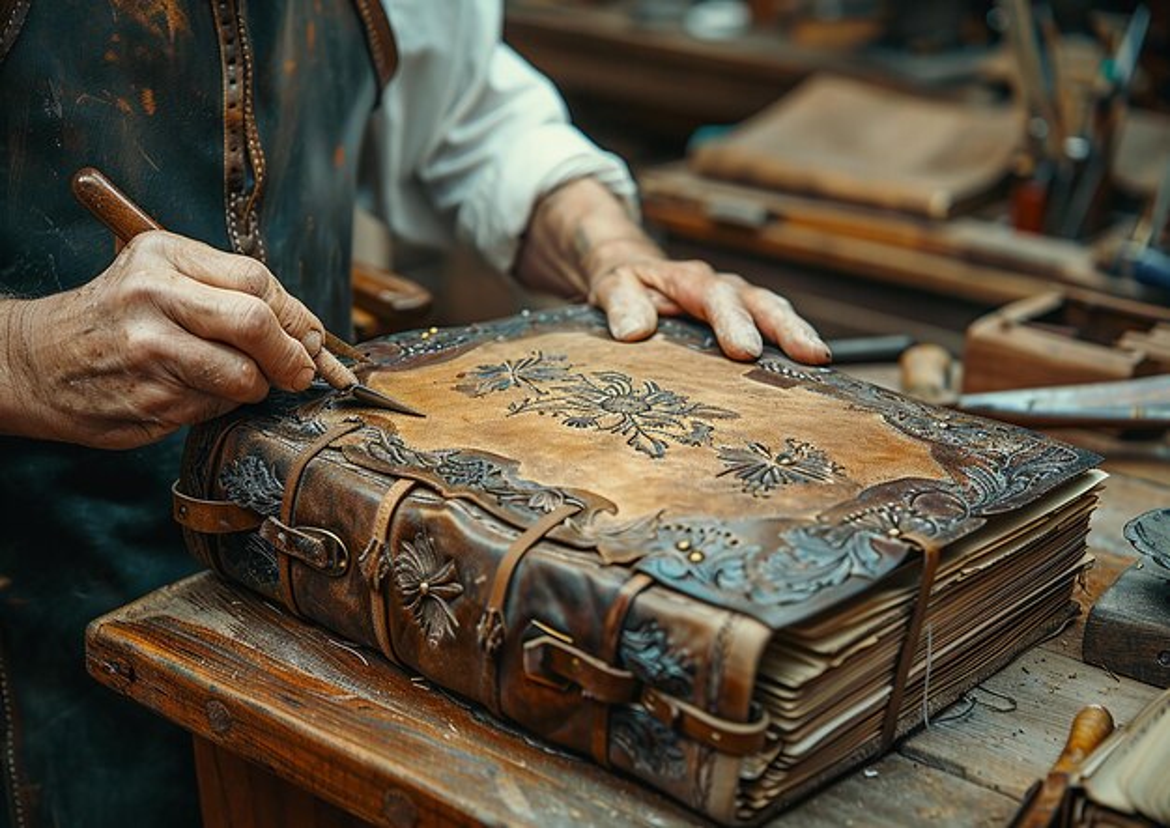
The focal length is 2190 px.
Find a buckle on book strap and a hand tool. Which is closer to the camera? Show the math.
Buckle on book strap: at (634, 692), depth ≈ 105.0 cm
Hand tool: at (141, 223), depth ≈ 124.5 cm
Depths: 105.0 < 124.5
Answer: buckle on book strap
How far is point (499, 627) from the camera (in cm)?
108.4
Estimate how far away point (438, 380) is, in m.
1.275
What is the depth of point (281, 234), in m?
1.415
